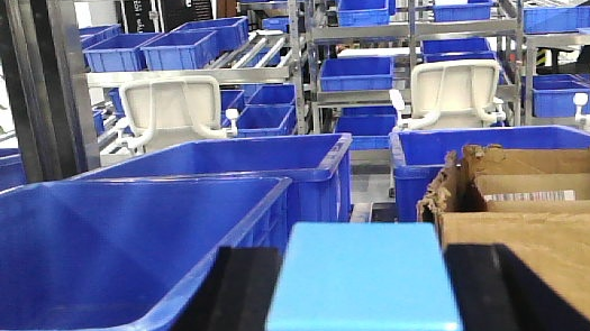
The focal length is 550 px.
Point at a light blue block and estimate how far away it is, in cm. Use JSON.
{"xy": [363, 325], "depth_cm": 8.6}
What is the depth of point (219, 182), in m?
0.666
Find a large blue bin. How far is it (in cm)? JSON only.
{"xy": [308, 202], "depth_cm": 67.3}
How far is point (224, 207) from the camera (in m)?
0.666
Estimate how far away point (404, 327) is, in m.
0.086
